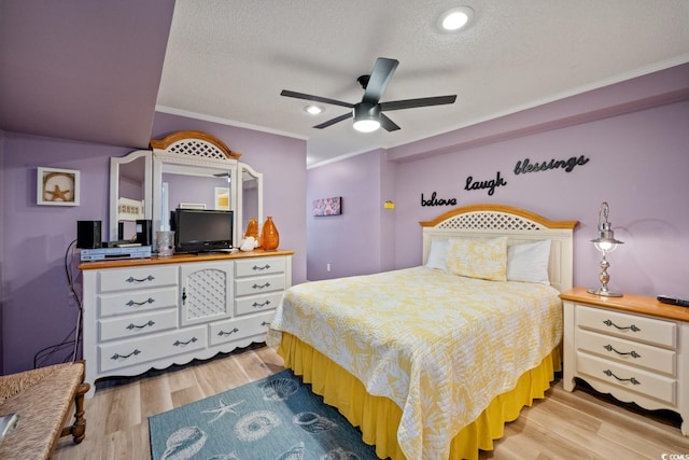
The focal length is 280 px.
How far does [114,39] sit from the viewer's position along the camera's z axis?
3.82ft

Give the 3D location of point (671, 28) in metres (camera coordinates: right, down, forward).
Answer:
(1.94, -1.19, 1.67)

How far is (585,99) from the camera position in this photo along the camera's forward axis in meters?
2.39

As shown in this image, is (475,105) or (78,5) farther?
(475,105)

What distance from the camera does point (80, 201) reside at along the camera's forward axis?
2469 millimetres

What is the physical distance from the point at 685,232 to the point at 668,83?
109 centimetres

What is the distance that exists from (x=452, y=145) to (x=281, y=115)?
2.04 m

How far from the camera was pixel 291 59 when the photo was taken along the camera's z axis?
6.54ft

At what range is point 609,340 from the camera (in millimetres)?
2010

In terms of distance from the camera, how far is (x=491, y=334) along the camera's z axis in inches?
65.0

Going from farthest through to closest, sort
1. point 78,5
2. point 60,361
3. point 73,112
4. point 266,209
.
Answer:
point 266,209 > point 60,361 > point 73,112 > point 78,5

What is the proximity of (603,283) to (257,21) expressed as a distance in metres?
3.11

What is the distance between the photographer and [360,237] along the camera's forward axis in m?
4.60

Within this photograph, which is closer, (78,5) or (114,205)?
(78,5)

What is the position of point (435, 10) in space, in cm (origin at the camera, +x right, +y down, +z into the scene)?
(49, -118, 152)

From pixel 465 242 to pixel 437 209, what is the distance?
89cm

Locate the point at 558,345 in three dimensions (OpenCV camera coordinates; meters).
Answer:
(1.78, 0.96, 2.35)

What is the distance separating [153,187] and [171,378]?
1753 mm

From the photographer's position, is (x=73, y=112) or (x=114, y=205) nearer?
(x=73, y=112)

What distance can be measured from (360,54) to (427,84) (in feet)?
2.37

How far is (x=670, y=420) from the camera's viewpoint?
184 cm

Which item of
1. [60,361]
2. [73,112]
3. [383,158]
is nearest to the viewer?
[73,112]

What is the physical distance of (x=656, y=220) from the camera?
7.31ft
